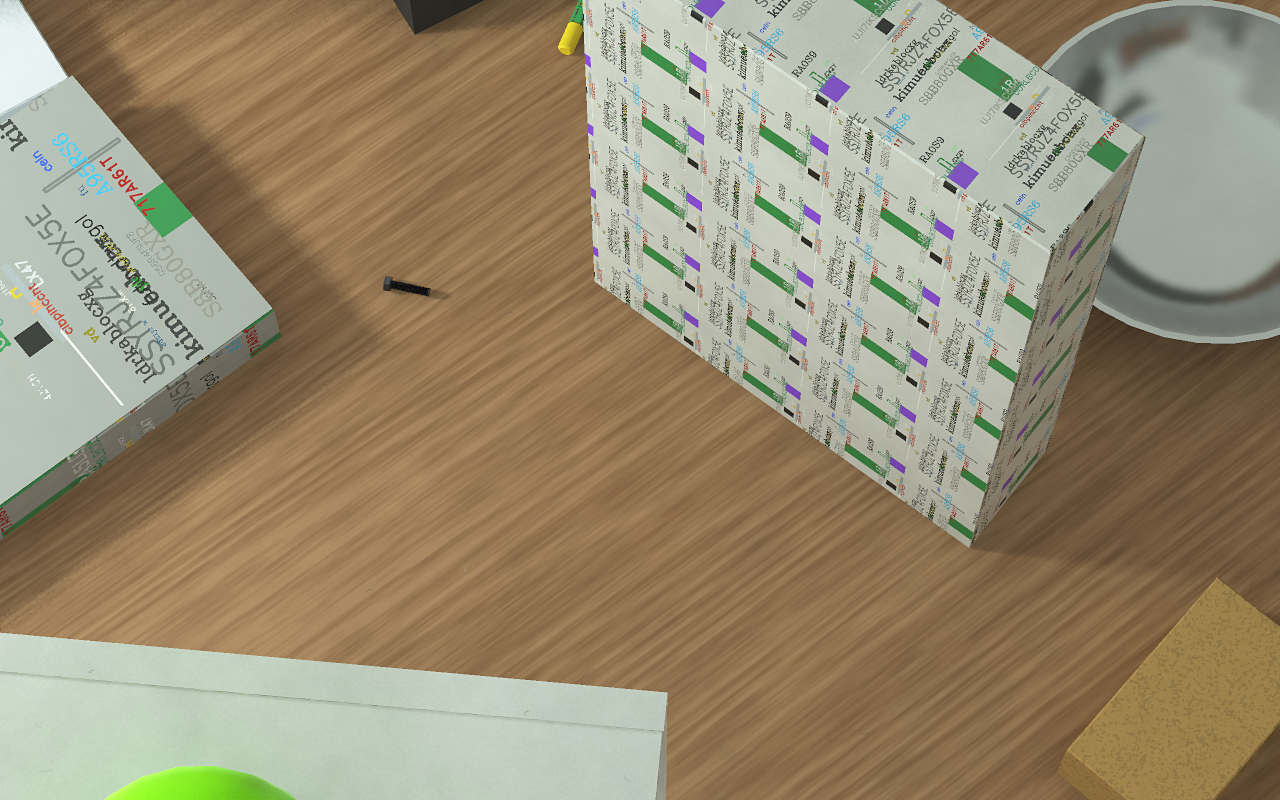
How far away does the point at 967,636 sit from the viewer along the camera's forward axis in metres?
1.233

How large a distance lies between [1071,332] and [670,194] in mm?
166

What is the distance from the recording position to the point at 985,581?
1.243 m

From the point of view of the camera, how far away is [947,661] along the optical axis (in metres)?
1.229

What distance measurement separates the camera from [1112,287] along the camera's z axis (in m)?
1.282

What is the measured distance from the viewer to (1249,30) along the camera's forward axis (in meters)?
1.311

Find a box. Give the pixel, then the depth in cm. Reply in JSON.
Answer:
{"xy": [858, 224], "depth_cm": 107.4}

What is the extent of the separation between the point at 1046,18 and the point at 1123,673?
0.313 m

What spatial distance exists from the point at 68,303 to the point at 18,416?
0.055 m

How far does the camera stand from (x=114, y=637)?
123.5cm

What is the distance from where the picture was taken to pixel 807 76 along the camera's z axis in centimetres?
101.9

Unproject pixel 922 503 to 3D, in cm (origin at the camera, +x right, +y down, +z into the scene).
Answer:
(11.9, 4.3, 124.4)

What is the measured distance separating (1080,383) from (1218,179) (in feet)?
0.385

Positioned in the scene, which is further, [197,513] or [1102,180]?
[197,513]

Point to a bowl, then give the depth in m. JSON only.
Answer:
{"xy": [1191, 165], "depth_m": 1.316}

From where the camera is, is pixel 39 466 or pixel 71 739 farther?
pixel 39 466

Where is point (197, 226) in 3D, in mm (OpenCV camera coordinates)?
(-191, -75, 1280)

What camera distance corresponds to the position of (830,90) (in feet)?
3.336
